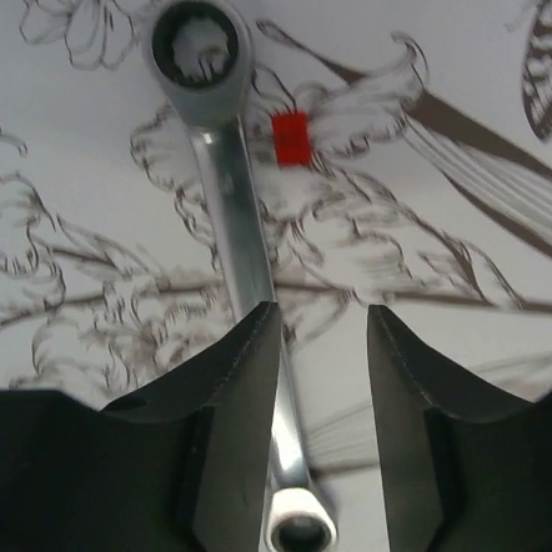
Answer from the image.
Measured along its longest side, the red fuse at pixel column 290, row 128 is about 17 mm.
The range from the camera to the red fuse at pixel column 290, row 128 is 169 mm.
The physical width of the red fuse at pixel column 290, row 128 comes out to 12 mm.
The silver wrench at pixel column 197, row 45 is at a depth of 164 mm.
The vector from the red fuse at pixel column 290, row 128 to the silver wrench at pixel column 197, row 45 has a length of 41 mm.
